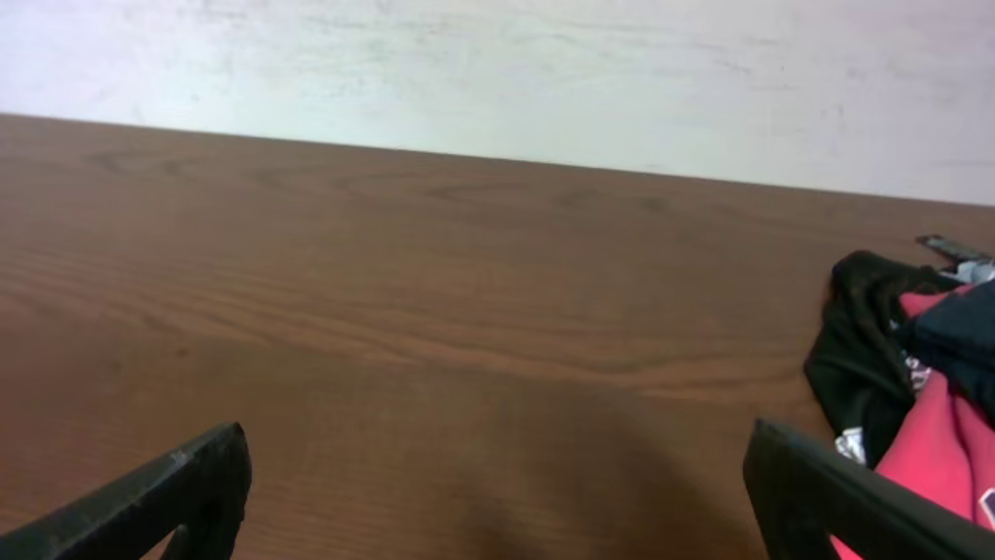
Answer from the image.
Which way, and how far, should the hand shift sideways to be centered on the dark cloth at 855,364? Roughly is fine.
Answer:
My estimate is 24 cm to the right.
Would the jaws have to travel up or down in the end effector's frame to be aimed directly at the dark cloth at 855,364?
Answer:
Move down.
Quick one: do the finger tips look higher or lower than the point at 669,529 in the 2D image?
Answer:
The finger tips are higher in the 2D image.
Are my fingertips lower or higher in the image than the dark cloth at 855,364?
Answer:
In the image, the fingertips appear lower than the dark cloth at 855,364.
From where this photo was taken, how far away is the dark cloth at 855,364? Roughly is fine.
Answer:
I'd say 33 cm.
